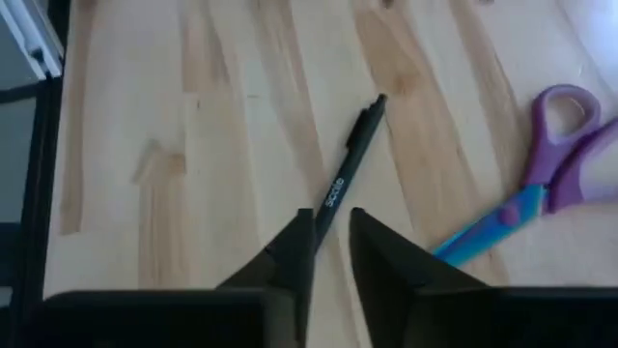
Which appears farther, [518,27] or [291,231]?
[518,27]

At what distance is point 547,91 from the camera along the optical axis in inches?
7.67

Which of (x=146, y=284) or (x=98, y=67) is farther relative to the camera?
(x=98, y=67)

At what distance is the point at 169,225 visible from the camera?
198 mm

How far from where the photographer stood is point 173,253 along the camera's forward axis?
0.193 m

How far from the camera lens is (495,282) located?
0.170m

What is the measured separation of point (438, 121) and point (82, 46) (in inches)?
11.07

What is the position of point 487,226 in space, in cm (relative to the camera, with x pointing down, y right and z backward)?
(2.9, 10.0, -17.4)

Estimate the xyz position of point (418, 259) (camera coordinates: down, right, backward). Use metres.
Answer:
(0.019, 0.025, -0.069)

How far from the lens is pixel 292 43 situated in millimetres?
232

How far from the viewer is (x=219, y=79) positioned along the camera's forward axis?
22.9cm

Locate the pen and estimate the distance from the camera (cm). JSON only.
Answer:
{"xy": [346, 174], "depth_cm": 18.9}

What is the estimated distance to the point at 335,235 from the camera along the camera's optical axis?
0.611ft

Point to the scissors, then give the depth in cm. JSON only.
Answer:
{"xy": [541, 198], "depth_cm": 17.4}

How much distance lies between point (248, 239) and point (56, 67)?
200 mm

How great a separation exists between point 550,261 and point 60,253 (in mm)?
293

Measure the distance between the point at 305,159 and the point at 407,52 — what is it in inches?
4.17

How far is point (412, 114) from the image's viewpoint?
0.673 ft

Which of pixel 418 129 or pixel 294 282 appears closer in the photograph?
pixel 294 282
